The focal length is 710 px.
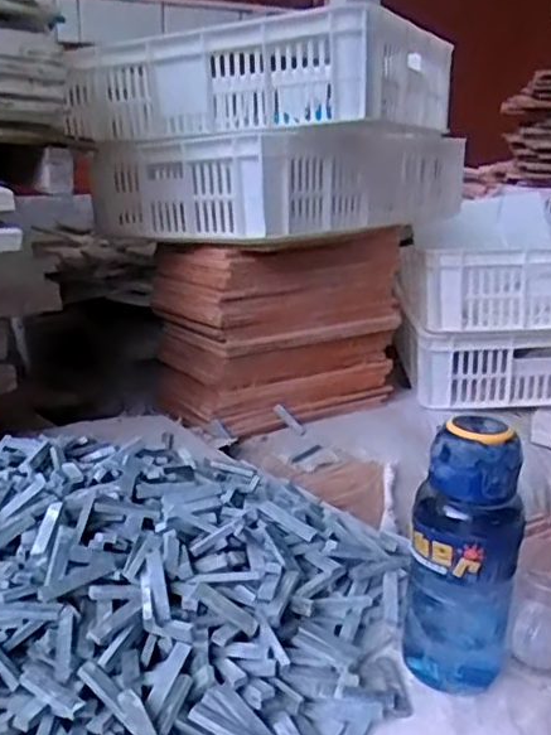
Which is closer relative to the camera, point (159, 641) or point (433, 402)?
point (159, 641)

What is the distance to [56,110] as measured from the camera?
0.801 metres

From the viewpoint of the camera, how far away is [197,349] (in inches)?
42.49

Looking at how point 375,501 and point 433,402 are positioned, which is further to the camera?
point 433,402

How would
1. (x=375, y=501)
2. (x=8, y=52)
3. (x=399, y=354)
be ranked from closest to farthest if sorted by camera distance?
(x=8, y=52), (x=375, y=501), (x=399, y=354)

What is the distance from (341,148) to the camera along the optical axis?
0.932 m

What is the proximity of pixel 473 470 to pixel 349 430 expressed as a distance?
0.596 meters

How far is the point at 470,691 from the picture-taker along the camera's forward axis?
56.9 cm

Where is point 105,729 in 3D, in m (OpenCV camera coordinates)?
(-0.121, 0.257, 0.502)

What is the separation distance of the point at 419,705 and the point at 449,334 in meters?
0.670

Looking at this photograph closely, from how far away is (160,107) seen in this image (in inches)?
37.88

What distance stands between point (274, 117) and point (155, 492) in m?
0.504

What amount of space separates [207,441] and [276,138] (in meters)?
0.421

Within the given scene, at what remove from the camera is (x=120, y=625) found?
1.828ft

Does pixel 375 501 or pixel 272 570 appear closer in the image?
pixel 272 570

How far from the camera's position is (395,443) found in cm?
109.6

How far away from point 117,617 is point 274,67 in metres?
0.658

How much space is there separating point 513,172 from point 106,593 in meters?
1.958

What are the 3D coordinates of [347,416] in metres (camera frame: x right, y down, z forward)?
(0.114, 0.078, 1.132)

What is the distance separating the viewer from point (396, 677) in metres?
0.585

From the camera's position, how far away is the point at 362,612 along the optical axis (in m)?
0.635

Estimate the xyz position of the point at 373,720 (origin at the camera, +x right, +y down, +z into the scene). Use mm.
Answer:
(75, 268, 536)

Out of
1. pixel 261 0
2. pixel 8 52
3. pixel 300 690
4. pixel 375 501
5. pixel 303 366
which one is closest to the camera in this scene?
pixel 300 690
